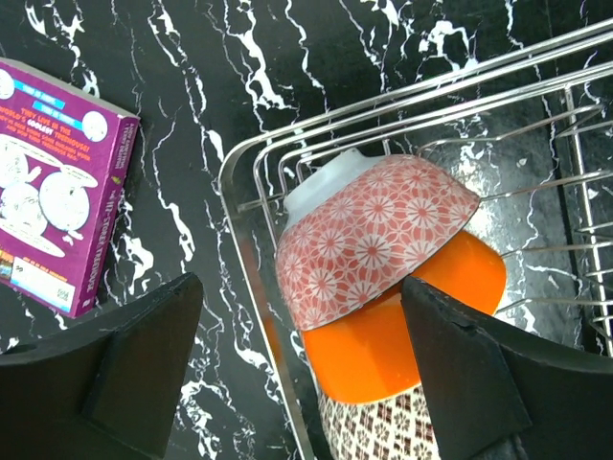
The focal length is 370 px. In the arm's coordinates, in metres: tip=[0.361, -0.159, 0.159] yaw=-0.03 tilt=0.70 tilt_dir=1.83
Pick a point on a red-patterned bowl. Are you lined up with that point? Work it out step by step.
Red-patterned bowl: pixel (369, 219)
Where the gripper would land, going straight down: (310, 271)
Error right in the picture ≈ 0.023 m
Error up in the picture ≈ 0.024 m
Picture right, in the arm's axes = (cos(yaw), sin(yaw)) = (cos(-0.03), sin(-0.03)) = (1.000, -0.030)
Picture up, in the arm's axes = (-sin(yaw), cos(yaw)) = (0.030, 1.000)
Move = error right × picture right + error up × picture up = 0.023 × (1.000, -0.030) + 0.024 × (0.030, 1.000) = (0.024, 0.023) m
New position = tip + move = (0.361, -0.159) + (0.024, 0.023) = (0.385, -0.136) m
Length of the move = √(0.024² + 0.023²) = 0.033 m
Lined up (within 0.02 m)? 0.033 ≥ 0.02, so no
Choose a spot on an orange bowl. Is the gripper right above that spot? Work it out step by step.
Orange bowl: pixel (360, 354)
Where the gripper would land, going straight down: (310, 271)
Error right in the picture ≈ 0.023 m
Error up in the picture ≈ -0.034 m
Picture right, in the arm's axes = (cos(yaw), sin(yaw)) = (cos(-0.03), sin(-0.03)) = (1.000, -0.030)
Picture up, in the arm's axes = (-sin(yaw), cos(yaw)) = (0.030, 1.000)
Move = error right × picture right + error up × picture up = 0.023 × (1.000, -0.030) + (-0.034) × (0.030, 1.000) = (0.022, -0.035) m
New position = tip + move = (0.361, -0.159) + (0.022, -0.035) = (0.383, -0.194) m
Length of the move = √(0.022² + (-0.035)²) = 0.041 m
Lined up (within 0.02 m)? 0.041 ≥ 0.02, so no
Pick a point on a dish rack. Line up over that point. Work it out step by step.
Dish rack: pixel (515, 122)
Where the gripper would land, going straight down: (310, 271)
Error right in the picture ≈ 0.110 m
Error up in the picture ≈ 0.074 m
Picture right, in the arm's axes = (cos(yaw), sin(yaw)) = (cos(-0.03), sin(-0.03)) = (1.000, -0.030)
Picture up, in the arm's axes = (-sin(yaw), cos(yaw)) = (0.030, 1.000)
Move = error right × picture right + error up × picture up = 0.110 × (1.000, -0.030) + 0.074 × (0.030, 1.000) = (0.112, 0.071) m
New position = tip + move = (0.361, -0.159) + (0.112, 0.071) = (0.473, -0.088) m
Length of the move = √(0.112² + 0.071²) = 0.133 m
Lined up already (within 0.02 m)? 0.133 ≥ 0.02, so no
